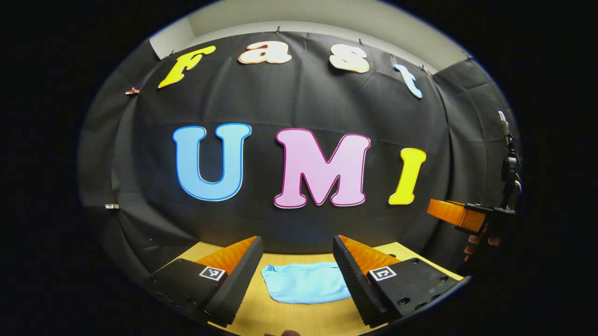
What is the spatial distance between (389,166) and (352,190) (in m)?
0.194

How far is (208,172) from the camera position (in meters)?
0.457

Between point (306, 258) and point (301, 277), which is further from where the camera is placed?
point (306, 258)

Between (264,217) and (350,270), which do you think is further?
(264,217)

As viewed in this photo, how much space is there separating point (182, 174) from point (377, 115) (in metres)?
0.811

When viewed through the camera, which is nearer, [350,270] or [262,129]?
[350,270]

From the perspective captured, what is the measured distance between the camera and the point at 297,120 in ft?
1.572

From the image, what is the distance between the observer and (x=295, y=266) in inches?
19.20

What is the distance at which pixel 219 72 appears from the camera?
0.435 meters

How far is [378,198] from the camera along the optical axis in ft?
1.714

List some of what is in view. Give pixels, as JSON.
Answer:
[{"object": "wooden table", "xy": [299, 319]}]

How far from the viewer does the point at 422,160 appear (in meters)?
0.526

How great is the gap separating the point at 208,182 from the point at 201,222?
215 millimetres

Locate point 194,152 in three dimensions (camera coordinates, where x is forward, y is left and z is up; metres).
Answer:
(0.443, 0.377, 0.078)

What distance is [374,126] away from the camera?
50.7 cm

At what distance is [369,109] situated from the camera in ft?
1.654

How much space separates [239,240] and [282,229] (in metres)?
0.202

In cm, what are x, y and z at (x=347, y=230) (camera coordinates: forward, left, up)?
(54.1, -20.1, -26.9)
